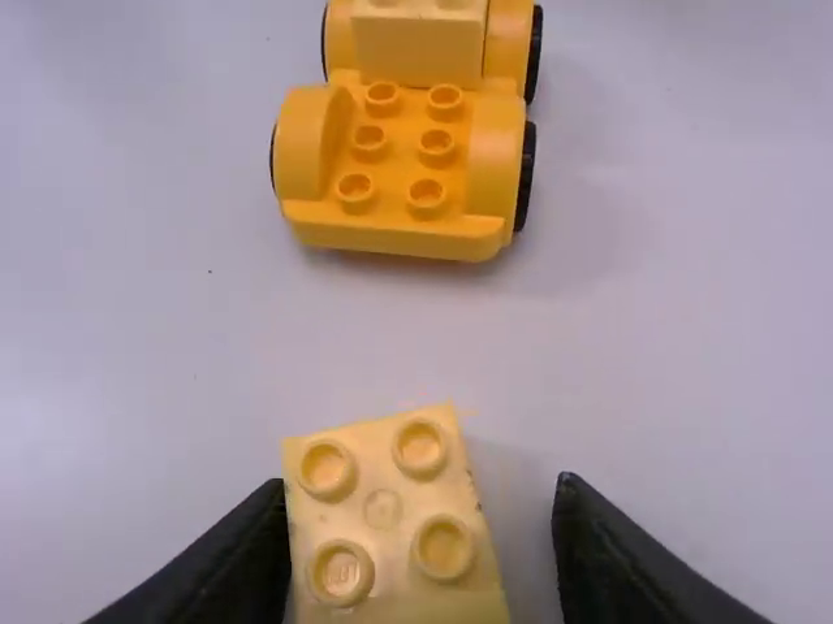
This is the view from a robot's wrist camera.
### to point at the light yellow block near column 411, row 42 how must the gripper move in left right and up down
Answer in inches. Round it. Use signs: + is right and down.
[+0, -3]

### i need the depth for the light yellow block near column 411, row 42
Answer in inches. Round it.
5

